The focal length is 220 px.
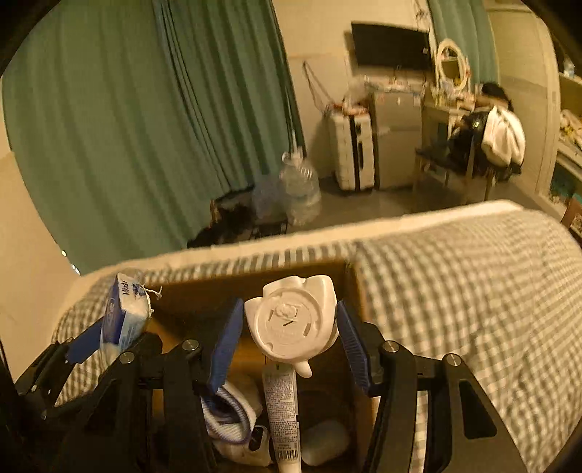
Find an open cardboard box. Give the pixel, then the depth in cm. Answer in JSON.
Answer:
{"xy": [255, 287], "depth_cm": 18.6}

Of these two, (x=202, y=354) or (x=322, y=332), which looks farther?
(x=322, y=332)

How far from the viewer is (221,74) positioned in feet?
4.501

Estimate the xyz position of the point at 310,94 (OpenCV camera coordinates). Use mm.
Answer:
(178, -1268, 1596)

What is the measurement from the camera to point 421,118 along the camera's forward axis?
1.332 meters

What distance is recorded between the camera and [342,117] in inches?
53.11

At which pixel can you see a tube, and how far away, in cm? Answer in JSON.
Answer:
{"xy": [282, 411], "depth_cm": 15.3}

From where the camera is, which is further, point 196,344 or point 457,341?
point 457,341

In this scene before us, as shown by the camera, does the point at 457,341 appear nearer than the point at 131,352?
No

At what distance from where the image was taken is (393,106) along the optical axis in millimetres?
1292

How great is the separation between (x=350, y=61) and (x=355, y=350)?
2.086 meters

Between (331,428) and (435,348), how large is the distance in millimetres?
133

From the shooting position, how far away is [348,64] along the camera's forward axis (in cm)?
138.9

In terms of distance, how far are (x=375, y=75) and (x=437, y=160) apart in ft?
3.270

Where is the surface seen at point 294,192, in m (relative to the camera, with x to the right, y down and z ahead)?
(0.035, -0.341, 1.486)

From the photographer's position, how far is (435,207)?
139.8cm

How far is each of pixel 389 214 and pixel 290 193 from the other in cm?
71.4

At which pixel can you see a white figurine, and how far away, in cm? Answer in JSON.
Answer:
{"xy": [291, 322], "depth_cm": 11.2}

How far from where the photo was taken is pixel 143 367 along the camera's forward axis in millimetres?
60

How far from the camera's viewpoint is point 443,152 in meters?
1.151
